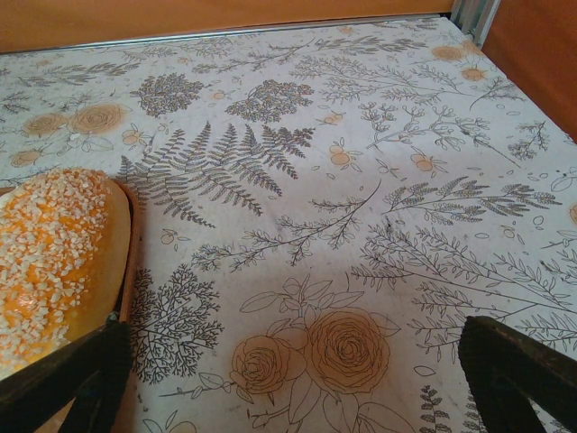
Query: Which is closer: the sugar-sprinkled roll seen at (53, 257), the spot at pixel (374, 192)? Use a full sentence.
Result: From the camera's viewpoint, the closer of the sugar-sprinkled roll seen at (53, 257) and the spot at pixel (374, 192) is the sugar-sprinkled roll seen at (53, 257).
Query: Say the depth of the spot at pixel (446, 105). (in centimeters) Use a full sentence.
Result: The range from the camera to the spot at pixel (446, 105) is 28.0cm.
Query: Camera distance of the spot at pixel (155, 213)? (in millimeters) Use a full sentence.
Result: Seen from the camera, the spot at pixel (155, 213) lies at a depth of 214mm.
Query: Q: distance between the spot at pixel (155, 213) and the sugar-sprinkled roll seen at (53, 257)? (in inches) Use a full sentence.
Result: The distance from the spot at pixel (155, 213) to the sugar-sprinkled roll seen at (53, 257) is 3.2in.
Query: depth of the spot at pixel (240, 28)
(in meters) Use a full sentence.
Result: The z-distance from the camera to the spot at pixel (240, 28) is 0.375m.
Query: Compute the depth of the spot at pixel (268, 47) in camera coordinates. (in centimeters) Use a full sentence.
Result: Relative to the camera, the spot at pixel (268, 47) sits at a depth of 34.0cm.
